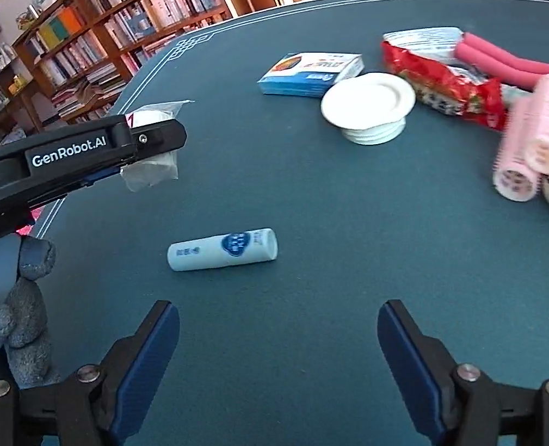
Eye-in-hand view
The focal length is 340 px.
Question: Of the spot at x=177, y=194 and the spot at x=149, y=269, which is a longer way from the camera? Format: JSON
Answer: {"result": "spot at x=177, y=194"}

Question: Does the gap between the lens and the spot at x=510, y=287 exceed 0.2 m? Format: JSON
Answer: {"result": false}

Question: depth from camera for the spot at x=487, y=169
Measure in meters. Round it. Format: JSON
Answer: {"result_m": 0.17}

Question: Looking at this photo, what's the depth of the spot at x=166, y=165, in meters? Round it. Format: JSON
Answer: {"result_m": 0.19}

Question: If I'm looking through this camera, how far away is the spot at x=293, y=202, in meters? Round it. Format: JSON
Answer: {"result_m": 0.21}

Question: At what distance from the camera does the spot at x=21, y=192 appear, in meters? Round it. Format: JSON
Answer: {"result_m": 0.09}

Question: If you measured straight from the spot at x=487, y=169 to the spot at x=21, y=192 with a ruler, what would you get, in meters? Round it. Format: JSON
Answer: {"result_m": 0.24}

